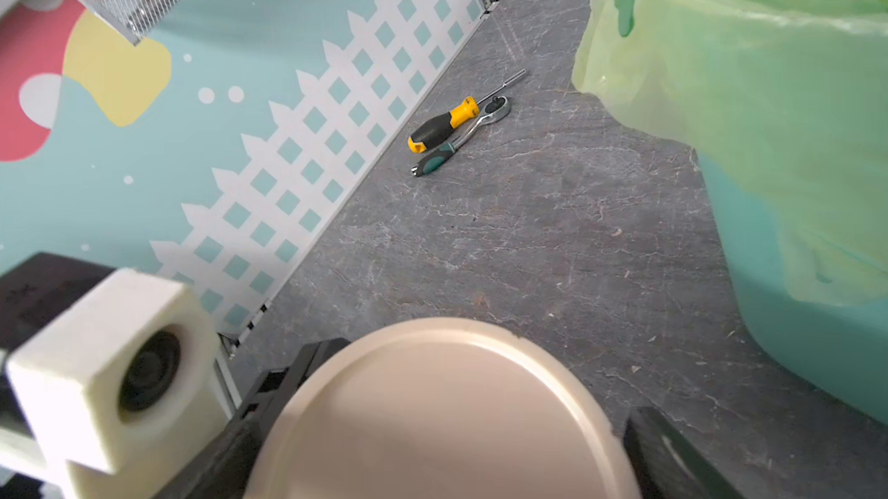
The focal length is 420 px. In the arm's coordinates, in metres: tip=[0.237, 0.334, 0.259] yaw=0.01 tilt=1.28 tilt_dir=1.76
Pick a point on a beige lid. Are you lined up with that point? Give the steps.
Beige lid: pixel (440, 468)
Going straight down, the gripper lands at: (436, 453)
Offset right in the picture ≈ 0.006 m
Offset up in the picture ≈ -0.006 m
Picture right, in the arm's axes = (cos(yaw), sin(yaw)) = (cos(0.01), sin(0.01)) = (1.000, 0.010)
Picture up, in the arm's axes = (-sin(yaw), cos(yaw)) = (-0.010, 1.000)
Move = offset right × picture right + offset up × picture up = 0.006 × (1.000, 0.010) + (-0.006) × (-0.010, 1.000) = (0.006, -0.006) m
New position = tip + move = (0.237, 0.334) + (0.006, -0.006) = (0.243, 0.328) m
Length of the move = √(0.006² + (-0.006)²) = 0.008 m
Lined up (within 0.02 m)? 0.008 < 0.02, so yes
